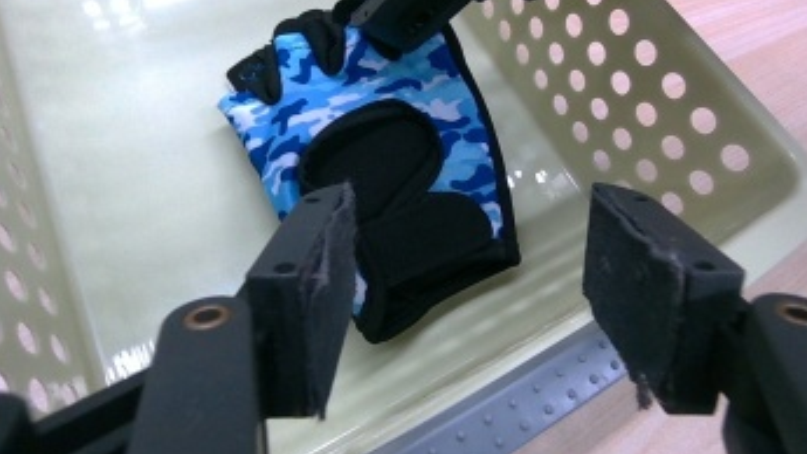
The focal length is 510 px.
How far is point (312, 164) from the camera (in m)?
0.172
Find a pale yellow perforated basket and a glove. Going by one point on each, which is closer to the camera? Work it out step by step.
Pale yellow perforated basket: pixel (106, 3), depth: about 22.4 cm
Glove: pixel (345, 115), depth: about 18.3 cm
Comparison: 18.3 < 22.4
Closer: glove
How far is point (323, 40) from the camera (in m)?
0.202
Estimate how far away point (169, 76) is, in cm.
21.3
